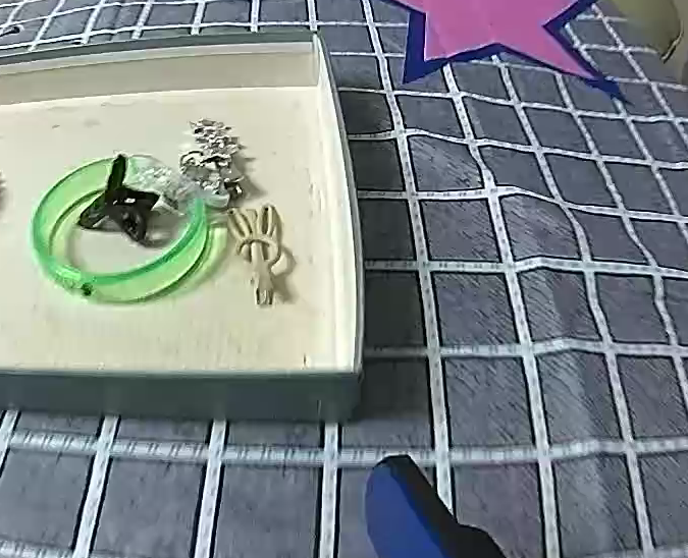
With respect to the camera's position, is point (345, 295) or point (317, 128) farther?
point (317, 128)

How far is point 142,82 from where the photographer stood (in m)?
0.33

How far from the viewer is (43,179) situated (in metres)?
0.28

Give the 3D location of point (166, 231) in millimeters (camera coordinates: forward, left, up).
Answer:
(262, 76, 21)

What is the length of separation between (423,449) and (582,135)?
0.22 metres

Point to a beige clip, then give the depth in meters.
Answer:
(260, 241), 0.261 meters

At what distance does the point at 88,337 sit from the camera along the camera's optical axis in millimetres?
227

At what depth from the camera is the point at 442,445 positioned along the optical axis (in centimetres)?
21.5

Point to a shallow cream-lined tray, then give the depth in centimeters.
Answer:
(41, 384), 18.6 centimeters

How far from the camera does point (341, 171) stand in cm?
25.8

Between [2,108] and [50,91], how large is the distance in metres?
0.03

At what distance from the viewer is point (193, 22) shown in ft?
1.30

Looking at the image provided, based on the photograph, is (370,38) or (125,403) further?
(370,38)

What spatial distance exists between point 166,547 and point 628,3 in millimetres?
726

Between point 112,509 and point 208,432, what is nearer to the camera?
point 112,509

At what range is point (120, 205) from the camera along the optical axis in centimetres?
24.9

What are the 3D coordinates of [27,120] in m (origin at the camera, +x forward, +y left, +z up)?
(0.316, 0.175, 0.093)

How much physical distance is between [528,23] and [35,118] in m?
0.35

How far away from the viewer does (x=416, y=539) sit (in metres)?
0.10
